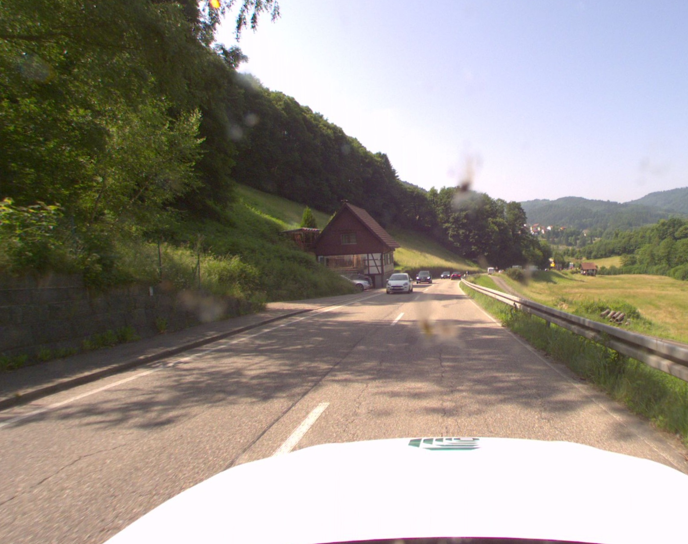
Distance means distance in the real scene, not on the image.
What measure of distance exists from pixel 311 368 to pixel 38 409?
10.9ft

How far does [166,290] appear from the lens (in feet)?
41.1

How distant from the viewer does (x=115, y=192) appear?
17.8 metres

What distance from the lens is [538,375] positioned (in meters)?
6.01

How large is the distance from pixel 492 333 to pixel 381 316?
556 centimetres

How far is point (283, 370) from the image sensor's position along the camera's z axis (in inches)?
294

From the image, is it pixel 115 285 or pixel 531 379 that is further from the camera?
pixel 115 285

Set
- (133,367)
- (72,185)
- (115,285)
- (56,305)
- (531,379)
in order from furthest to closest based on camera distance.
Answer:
(72,185)
(115,285)
(56,305)
(133,367)
(531,379)

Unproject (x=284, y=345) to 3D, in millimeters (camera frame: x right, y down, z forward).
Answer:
(-1174, 1588, 10074)

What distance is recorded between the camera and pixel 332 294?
98.1ft

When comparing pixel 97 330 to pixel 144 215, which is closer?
pixel 97 330

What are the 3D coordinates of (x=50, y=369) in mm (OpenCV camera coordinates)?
(-4507, 1543, 8164)

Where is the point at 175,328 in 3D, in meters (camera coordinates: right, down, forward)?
(-4.13, 1.44, 12.45)

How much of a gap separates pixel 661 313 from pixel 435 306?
71.0m

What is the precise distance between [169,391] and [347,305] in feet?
49.2

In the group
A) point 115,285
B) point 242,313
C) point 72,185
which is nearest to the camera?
point 115,285

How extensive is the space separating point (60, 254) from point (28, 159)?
5.02 metres

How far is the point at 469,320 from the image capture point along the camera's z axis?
44.1ft

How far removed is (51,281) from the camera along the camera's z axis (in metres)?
9.18

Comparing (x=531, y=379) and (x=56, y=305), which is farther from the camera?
(x=56, y=305)

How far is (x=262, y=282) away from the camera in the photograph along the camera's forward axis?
24.0 meters

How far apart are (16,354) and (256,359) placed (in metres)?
3.60

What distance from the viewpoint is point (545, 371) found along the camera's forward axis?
621 centimetres
